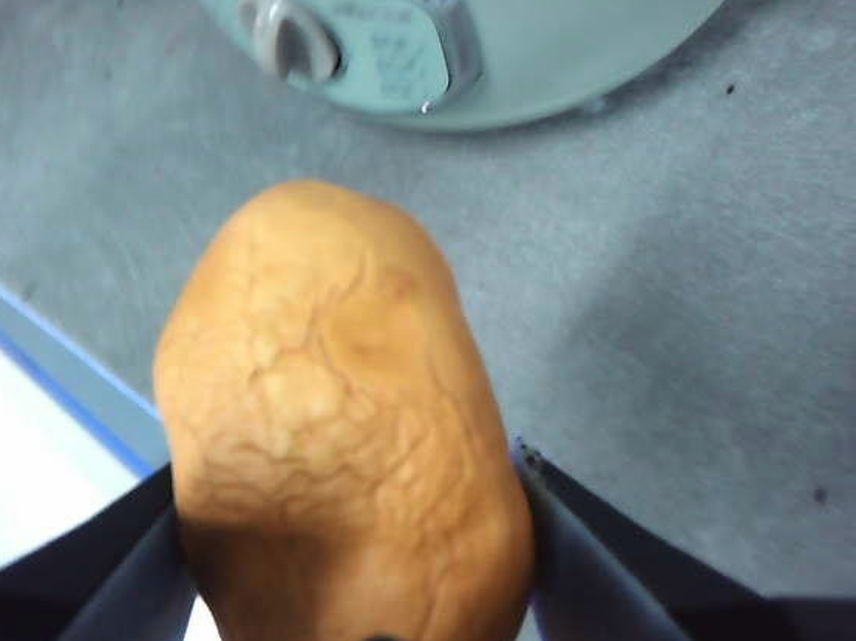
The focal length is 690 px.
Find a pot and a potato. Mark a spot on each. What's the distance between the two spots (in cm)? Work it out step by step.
Pot: pixel (485, 22), depth ~ 22.4 cm
Potato: pixel (348, 423), depth ~ 8.9 cm
Offset across the image ~ 11.7 cm
Depth offset = 22.4 - 8.9 = 13.5 cm
Distance = sqrt(offset across the image**2 + depth offset**2) = sqrt(11.7**2 + 13.5**2) = 17.9 cm
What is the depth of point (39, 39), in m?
0.378
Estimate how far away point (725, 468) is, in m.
0.265
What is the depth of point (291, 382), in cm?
9.0
